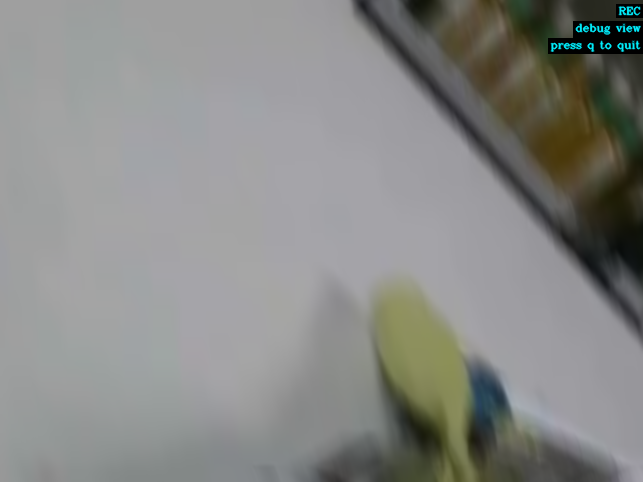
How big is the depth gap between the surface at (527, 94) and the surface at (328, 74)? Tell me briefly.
The surface at (527, 94) is farther by 61.2 centimetres.
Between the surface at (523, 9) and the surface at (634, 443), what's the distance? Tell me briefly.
I'd say 80.9 centimetres.
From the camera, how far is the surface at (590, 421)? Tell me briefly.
Roughly 35.1 centimetres.
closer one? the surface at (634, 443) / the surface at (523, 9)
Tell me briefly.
the surface at (634, 443)
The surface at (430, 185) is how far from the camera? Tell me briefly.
The depth is 41.0 centimetres.
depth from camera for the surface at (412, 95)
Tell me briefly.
Its depth is about 50.7 centimetres.
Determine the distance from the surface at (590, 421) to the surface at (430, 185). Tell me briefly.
~19.0 centimetres
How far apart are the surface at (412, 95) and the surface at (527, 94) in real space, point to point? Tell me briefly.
59.7 centimetres or so.
